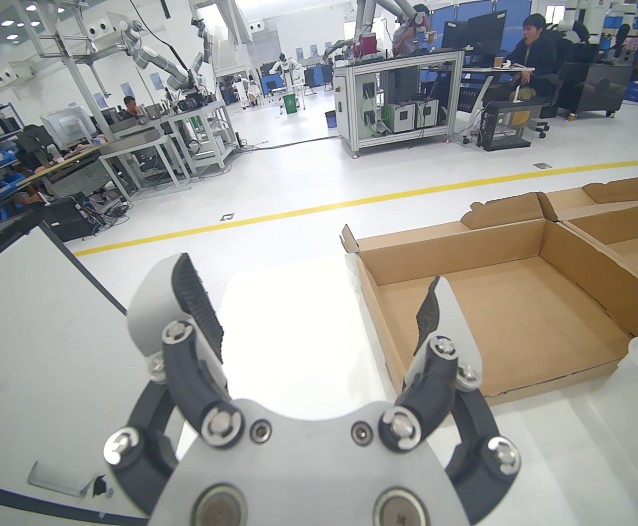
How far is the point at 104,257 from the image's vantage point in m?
2.150

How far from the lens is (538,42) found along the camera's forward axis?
2110 millimetres

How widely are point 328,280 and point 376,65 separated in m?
2.987

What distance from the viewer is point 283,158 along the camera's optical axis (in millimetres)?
3400

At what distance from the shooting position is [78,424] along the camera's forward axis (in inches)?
15.83

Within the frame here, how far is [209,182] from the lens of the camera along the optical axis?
322.5 centimetres

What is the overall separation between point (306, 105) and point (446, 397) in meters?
7.237

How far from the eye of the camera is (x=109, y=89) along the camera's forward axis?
373.8 centimetres

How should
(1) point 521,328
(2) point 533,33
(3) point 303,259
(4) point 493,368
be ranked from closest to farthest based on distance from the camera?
1. (4) point 493,368
2. (1) point 521,328
3. (3) point 303,259
4. (2) point 533,33

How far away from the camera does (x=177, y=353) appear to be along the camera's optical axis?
0.074 meters

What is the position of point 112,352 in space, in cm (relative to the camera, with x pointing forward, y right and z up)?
(49.5, -43.2, -18.8)

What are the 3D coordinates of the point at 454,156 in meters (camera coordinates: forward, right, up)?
(2.471, 1.531, 1.169)

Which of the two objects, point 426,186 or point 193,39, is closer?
point 426,186

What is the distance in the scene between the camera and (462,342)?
0.283ft

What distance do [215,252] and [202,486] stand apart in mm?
1986

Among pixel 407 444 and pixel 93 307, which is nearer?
pixel 407 444

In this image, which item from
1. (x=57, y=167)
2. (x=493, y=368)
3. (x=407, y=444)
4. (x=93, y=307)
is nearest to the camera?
(x=407, y=444)

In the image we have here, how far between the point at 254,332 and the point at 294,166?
300.9 centimetres

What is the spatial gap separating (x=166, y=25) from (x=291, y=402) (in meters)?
6.271

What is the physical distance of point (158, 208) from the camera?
9.298 feet

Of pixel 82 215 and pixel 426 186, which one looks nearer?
pixel 426 186

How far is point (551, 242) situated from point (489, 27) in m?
3.138

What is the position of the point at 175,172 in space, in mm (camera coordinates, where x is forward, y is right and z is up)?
(3664, -2133, 1467)
